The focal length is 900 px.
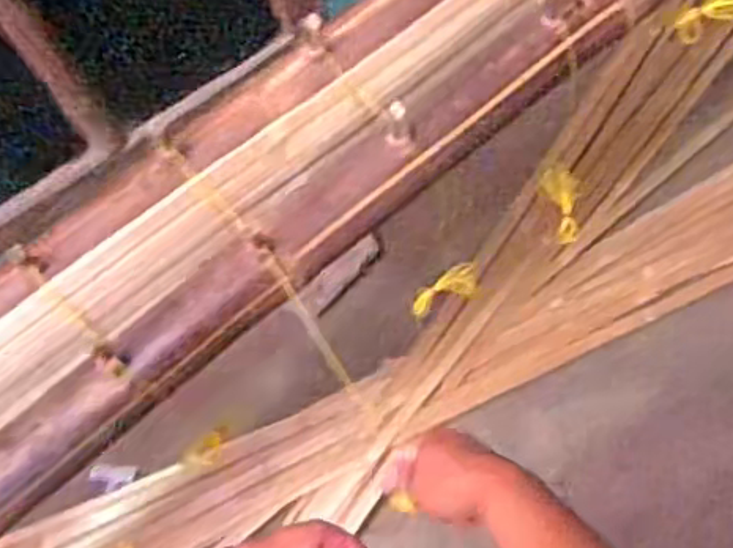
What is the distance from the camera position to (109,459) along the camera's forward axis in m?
1.669

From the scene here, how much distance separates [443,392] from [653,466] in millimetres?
429

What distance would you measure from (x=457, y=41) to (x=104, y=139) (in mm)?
441

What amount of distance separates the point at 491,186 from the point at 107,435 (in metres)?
1.034

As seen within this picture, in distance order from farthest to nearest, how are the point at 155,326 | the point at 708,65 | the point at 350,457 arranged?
the point at 708,65, the point at 350,457, the point at 155,326

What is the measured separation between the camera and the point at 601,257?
5.317 feet

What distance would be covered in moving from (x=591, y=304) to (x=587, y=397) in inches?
6.77

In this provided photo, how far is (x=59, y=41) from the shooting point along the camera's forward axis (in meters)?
0.963

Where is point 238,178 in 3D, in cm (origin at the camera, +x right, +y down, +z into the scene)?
(-11.0, -8.3, 81.0)

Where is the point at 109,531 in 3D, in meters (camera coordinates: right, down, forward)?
(-0.428, 0.436, 1.560)

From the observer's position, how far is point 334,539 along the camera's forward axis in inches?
21.29

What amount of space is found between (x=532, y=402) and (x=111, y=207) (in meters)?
0.980

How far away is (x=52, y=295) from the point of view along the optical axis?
2.533 feet

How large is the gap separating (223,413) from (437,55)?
1025 mm

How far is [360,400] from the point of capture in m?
1.563

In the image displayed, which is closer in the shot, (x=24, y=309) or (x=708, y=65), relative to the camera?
(x=24, y=309)

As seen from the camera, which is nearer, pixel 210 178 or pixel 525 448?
pixel 210 178

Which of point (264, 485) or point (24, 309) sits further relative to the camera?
point (264, 485)

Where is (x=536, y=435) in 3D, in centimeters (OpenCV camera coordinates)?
(31.0, 29.2, 160.0)

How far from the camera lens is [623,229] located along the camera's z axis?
163.7 cm

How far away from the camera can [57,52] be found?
96.5cm

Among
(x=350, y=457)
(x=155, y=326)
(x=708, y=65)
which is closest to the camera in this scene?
(x=155, y=326)

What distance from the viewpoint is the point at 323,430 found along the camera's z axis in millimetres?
1550
